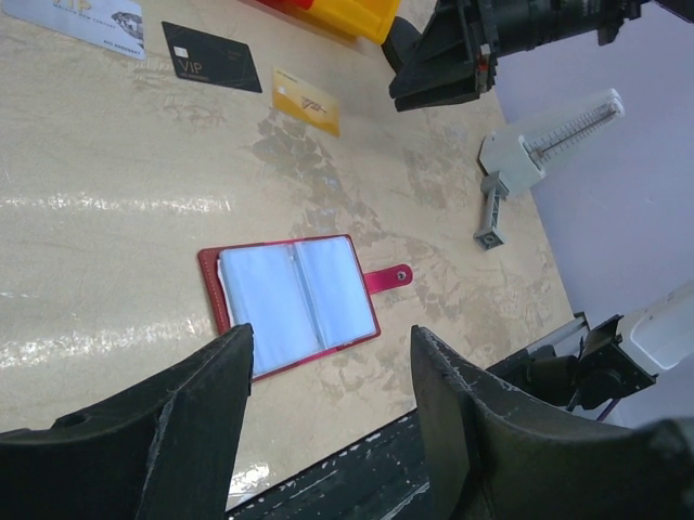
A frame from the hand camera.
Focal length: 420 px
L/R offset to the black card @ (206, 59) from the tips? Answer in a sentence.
The lateral shift required before the jaws line up with the black card @ (206, 59) is 4.7 in left.
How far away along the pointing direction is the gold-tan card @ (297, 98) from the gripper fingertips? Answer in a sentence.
Counting only the direction the gripper points, the gold-tan card @ (297, 98) is ahead of the jaw tips by 13.2 in.
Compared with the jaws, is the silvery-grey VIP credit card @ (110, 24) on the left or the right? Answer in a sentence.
The silvery-grey VIP credit card @ (110, 24) is positioned to the gripper's left.
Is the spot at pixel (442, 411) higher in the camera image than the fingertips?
No.
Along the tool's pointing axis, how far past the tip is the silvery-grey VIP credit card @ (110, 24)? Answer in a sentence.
Depth-wise, along the approach, the silvery-grey VIP credit card @ (110, 24) lies in front of the fingers by 10.4 in.
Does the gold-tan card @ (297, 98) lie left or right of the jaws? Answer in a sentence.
To center on the gold-tan card @ (297, 98), the arm must translate left.
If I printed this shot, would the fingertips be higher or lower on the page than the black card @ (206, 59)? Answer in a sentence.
The fingertips are lower in the shot.
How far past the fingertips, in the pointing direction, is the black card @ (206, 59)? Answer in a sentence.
Moving straight along its axis, the tool tip reaches the level of the black card @ (206, 59) after 11.7 in.
